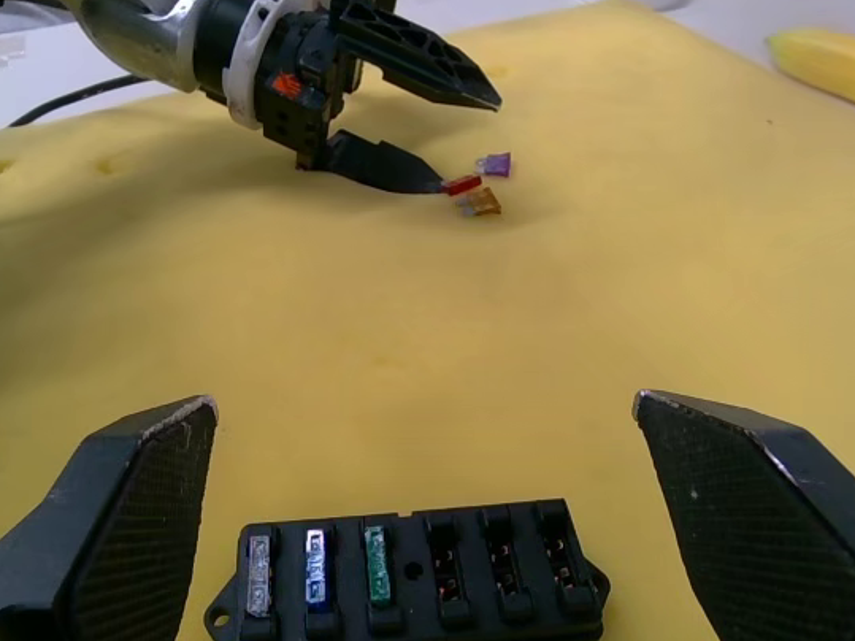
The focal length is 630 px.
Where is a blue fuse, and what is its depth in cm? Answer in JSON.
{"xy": [316, 552], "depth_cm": 16.6}
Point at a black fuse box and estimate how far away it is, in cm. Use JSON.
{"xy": [379, 613], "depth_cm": 15.8}
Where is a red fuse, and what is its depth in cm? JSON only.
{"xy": [454, 188], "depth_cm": 32.8}
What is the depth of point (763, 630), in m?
0.07
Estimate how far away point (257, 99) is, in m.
0.32
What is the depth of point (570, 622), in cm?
15.9
